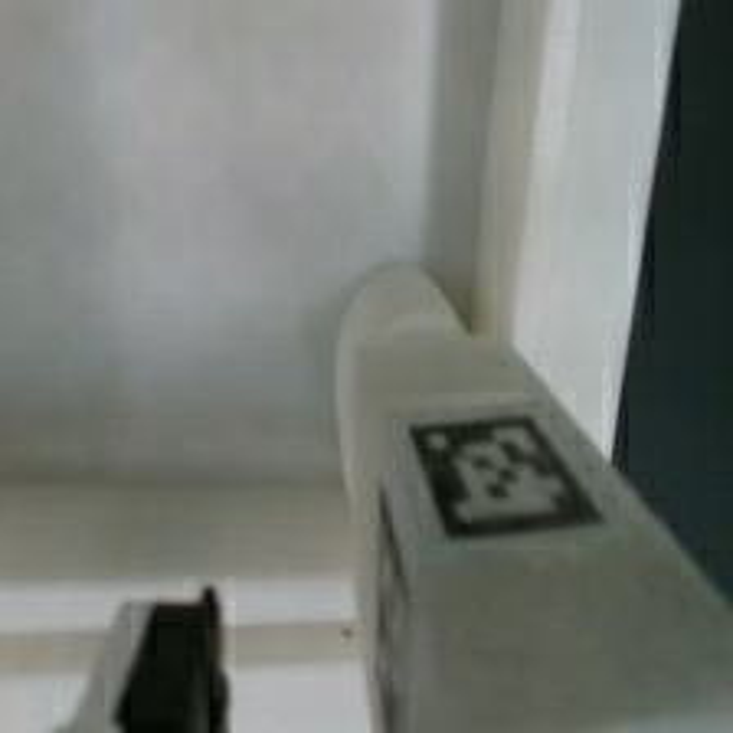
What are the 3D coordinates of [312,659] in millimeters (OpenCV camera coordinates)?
(-13, 37, 114)

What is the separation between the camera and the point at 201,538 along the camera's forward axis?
117 mm

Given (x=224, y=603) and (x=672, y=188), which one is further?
(x=672, y=188)

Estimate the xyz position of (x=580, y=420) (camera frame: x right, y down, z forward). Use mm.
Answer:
(47, 8, 116)

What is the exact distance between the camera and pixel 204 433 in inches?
5.07

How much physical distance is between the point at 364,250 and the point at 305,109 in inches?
0.91

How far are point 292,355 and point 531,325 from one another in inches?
2.25

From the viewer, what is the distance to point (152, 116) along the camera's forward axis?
0.12 meters

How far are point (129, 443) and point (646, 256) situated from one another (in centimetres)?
13.8

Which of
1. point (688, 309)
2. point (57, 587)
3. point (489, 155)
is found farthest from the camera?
point (688, 309)

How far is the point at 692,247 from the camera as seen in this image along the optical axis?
0.14 metres

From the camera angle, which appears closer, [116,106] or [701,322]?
[116,106]

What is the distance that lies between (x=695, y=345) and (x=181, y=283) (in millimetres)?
141

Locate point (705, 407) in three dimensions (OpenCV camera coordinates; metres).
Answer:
(0.099, 0.008, 0.155)

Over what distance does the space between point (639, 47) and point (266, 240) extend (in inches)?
3.26

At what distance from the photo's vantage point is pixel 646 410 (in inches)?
5.97

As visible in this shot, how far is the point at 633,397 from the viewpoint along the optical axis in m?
0.15

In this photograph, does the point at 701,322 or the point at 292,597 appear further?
the point at 701,322

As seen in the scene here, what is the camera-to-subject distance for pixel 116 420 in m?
0.12

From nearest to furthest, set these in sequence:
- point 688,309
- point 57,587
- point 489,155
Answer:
point 57,587 → point 489,155 → point 688,309

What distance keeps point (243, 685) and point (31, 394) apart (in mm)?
64

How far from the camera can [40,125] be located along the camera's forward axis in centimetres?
11.2

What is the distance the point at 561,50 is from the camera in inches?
3.93
